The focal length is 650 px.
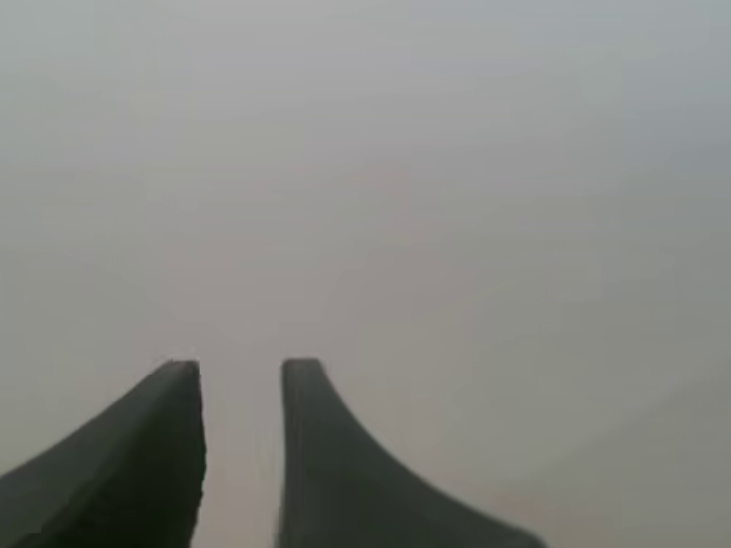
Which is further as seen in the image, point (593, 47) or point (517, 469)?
point (517, 469)

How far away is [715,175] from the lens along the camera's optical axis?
1.240 feet

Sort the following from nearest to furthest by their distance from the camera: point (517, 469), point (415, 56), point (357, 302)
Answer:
point (415, 56), point (357, 302), point (517, 469)

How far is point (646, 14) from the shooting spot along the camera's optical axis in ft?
1.11

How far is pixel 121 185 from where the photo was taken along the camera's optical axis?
355 mm

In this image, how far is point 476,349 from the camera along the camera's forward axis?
16.33 inches

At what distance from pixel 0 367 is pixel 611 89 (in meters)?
0.40

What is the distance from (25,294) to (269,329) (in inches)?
5.94

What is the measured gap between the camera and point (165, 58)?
0.33m

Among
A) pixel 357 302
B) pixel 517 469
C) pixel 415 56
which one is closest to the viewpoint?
pixel 415 56

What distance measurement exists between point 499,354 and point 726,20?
22.5 cm

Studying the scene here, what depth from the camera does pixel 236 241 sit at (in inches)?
14.74

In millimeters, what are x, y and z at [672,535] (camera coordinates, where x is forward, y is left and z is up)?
(489, -221, -189)

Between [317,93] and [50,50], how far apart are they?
0.14 m

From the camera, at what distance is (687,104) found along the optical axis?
1.180ft

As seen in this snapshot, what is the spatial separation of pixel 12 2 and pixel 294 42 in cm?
14.6

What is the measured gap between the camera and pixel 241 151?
352 millimetres

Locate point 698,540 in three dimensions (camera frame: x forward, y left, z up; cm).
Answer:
(49.3, -24.1, -19.3)

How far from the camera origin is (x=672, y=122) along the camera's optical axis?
363 mm

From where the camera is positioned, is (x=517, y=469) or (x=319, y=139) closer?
(x=319, y=139)

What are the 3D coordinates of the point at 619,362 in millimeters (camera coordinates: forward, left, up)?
(425, -161, -56)

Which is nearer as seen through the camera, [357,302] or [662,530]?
[357,302]

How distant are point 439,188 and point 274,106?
0.10 m
